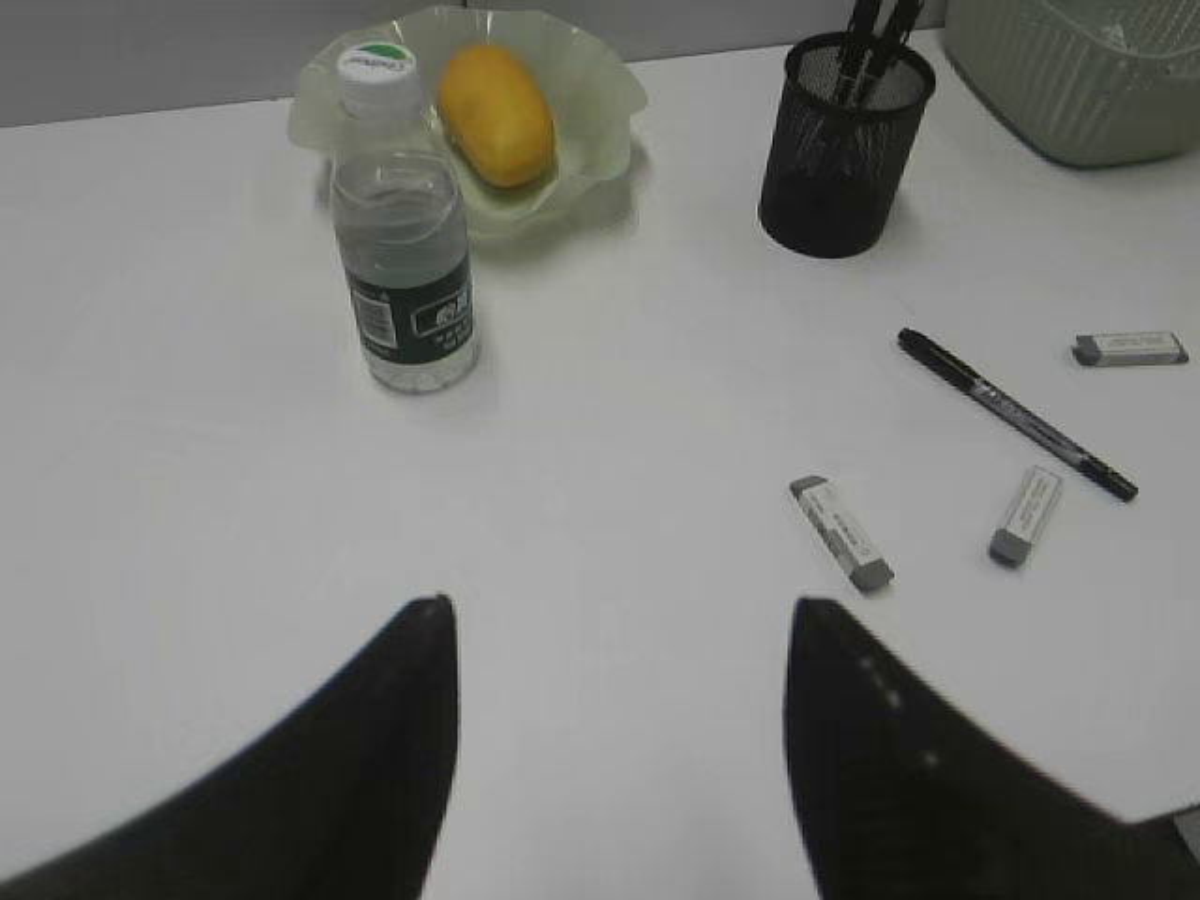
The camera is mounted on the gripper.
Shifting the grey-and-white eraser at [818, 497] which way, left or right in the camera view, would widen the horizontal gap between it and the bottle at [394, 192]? right
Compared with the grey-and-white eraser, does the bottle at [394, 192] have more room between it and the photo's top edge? no
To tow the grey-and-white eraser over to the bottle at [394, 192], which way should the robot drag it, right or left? left
